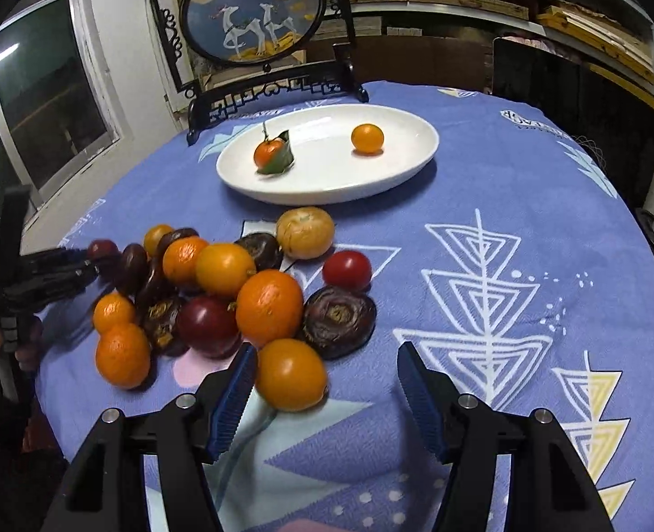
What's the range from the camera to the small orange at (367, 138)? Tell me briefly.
The camera sees the small orange at (367, 138) at a depth of 0.289 metres.

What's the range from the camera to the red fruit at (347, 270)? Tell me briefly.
The camera sees the red fruit at (347, 270) at a depth of 0.171 metres.

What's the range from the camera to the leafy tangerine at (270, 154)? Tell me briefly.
The camera sees the leafy tangerine at (270, 154) at a depth of 0.282 metres.

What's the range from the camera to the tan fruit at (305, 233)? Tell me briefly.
The camera sees the tan fruit at (305, 233) at a depth of 0.191 metres.

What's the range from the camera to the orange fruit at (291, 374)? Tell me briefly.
The camera sees the orange fruit at (291, 374) at a depth of 0.120 metres.

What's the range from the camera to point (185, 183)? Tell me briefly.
The camera sees point (185, 183) at a depth of 0.352 metres.

